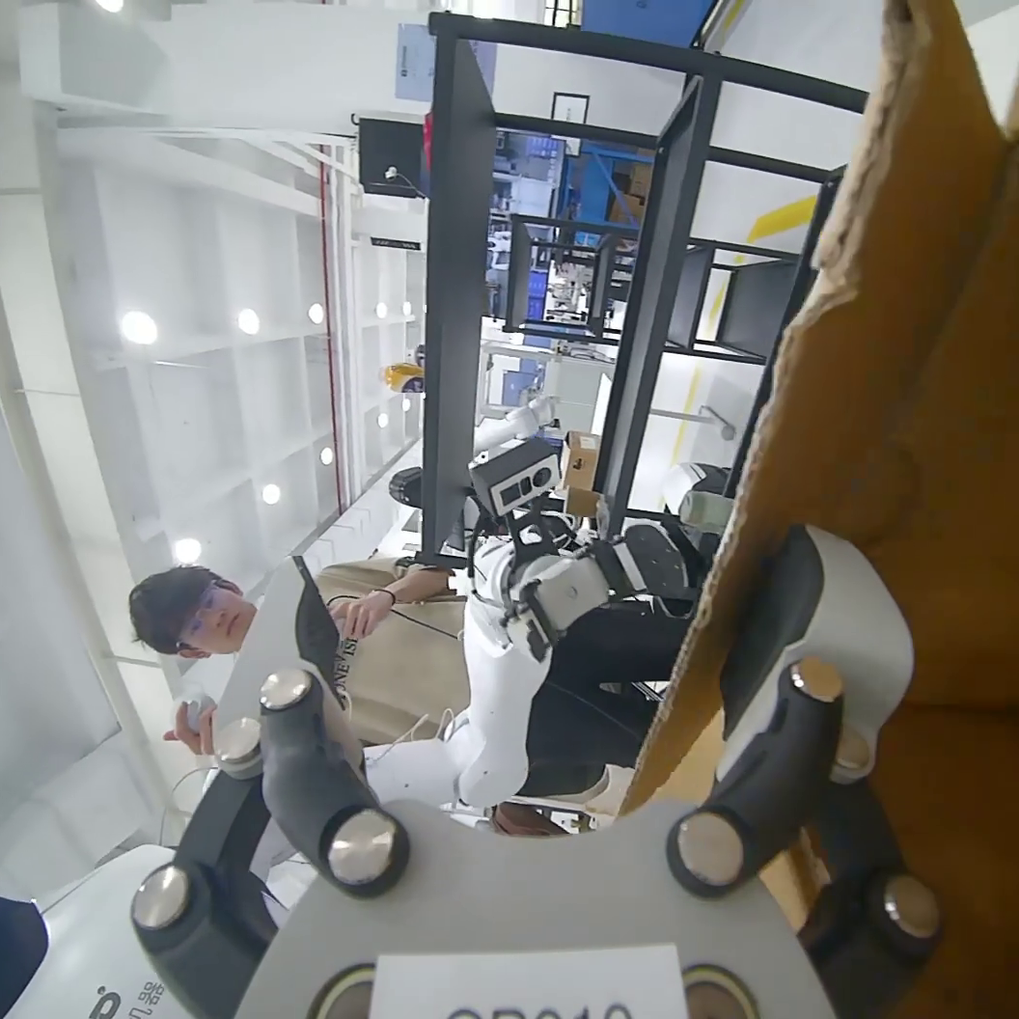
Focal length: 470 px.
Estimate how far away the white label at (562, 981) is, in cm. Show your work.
Physical size: about 3.8 cm
Endpoints: (375, 981), (681, 981)
Size in pixels = 681 - 375 = 306 px
Depth = focal length * physical size / size in pixels = 470 * 3.8 / 306 = 5.8 cm
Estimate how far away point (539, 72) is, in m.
3.13
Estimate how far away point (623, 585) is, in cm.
36.2
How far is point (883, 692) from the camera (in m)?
0.08
